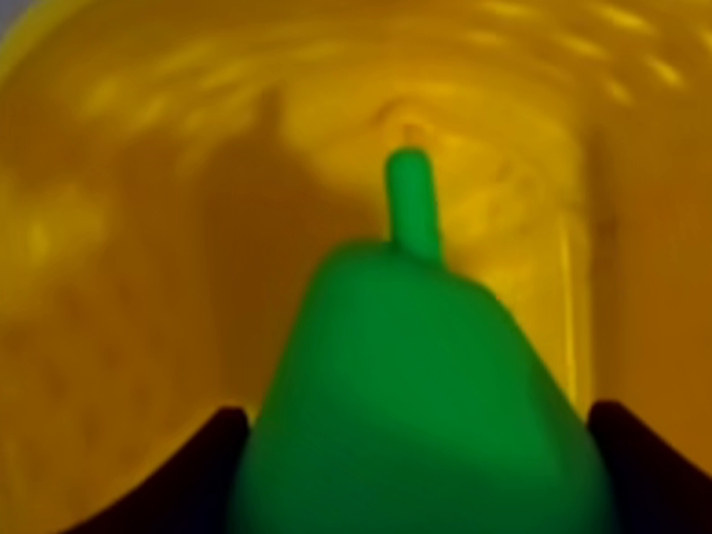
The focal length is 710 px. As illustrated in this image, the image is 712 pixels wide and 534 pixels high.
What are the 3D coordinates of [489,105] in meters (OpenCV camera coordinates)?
(0.039, -0.048, 0.201)

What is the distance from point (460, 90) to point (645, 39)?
56 mm

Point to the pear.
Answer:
(416, 443)

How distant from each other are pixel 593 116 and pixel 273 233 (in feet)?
0.324

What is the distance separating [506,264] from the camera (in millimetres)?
213

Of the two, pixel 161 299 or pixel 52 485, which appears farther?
pixel 161 299

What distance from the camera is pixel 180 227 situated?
183 mm

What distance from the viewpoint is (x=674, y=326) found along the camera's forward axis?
0.192m

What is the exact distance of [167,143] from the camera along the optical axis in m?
0.170

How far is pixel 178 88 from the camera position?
0.160 metres

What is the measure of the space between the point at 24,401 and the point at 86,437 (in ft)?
0.072

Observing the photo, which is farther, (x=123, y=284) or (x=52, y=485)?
(x=123, y=284)

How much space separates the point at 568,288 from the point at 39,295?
0.497 ft

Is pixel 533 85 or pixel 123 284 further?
pixel 533 85

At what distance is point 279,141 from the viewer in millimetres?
196

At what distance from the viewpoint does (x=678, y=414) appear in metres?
0.193

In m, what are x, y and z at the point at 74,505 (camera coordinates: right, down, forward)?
(-0.064, 0.053, 0.144)

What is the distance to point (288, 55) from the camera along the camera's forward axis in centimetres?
17.5
